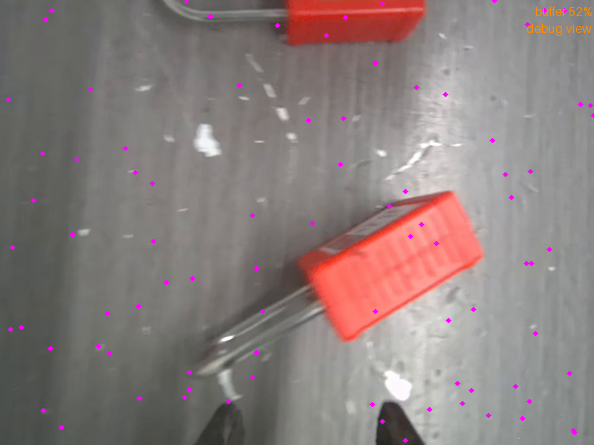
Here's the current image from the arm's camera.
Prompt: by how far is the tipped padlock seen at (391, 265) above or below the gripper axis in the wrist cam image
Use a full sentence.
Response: Seen from the wrist camera, the tipped padlock seen at (391, 265) sits off the gripper axis vertically, at 2.6 centimetres up.

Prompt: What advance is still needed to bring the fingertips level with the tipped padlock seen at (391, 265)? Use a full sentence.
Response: Along the gripper's pointing direction, the tipped padlock seen at (391, 265) lies ahead of the fingertips by 2.6 centimetres.

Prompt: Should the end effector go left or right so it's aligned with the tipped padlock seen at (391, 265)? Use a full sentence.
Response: To reach the tipped padlock seen at (391, 265), the hand has to go right.

